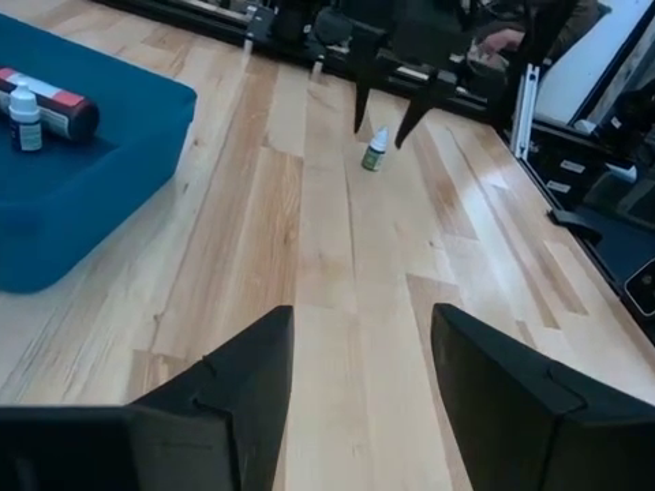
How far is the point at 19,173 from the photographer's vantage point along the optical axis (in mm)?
302

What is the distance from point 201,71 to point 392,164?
0.261m

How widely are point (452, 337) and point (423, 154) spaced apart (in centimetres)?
49.3

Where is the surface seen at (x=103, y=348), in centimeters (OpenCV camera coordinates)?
(-11.5, 5.3, 22.4)

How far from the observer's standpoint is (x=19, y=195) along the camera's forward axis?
0.941 ft

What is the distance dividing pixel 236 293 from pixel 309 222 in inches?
4.15

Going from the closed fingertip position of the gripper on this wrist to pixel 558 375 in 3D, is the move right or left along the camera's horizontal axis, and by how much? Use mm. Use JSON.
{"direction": "right", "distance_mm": 26}

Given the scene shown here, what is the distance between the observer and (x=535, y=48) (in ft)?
2.209

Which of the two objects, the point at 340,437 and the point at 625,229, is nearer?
the point at 340,437

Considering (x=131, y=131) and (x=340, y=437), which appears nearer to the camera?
(x=340, y=437)

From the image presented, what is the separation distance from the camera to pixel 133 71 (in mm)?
328

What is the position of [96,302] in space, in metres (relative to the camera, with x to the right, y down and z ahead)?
(-0.128, 0.031, 0.243)

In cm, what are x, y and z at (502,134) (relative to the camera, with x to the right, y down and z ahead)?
(28.9, -18.3, 72.8)

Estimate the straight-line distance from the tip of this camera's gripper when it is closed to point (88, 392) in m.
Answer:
0.163

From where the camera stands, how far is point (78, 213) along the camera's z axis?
0.236m

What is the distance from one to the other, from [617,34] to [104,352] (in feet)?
10.349

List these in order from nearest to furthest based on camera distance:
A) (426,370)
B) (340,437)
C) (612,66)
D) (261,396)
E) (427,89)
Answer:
(261,396) < (340,437) < (426,370) < (427,89) < (612,66)

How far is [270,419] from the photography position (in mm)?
80

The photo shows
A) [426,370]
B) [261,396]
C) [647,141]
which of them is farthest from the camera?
[647,141]

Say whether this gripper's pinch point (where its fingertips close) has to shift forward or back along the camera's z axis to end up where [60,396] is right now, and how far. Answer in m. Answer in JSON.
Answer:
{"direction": "forward", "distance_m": 0.090}

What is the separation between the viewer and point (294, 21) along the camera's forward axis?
650 millimetres

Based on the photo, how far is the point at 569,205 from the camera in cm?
82.2

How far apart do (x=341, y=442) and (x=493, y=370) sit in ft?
0.572

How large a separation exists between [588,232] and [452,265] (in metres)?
0.238

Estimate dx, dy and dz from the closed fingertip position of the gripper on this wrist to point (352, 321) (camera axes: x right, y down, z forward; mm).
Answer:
(7, 30, 186)

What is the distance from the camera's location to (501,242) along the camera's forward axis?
0.441 metres

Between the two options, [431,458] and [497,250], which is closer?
[431,458]
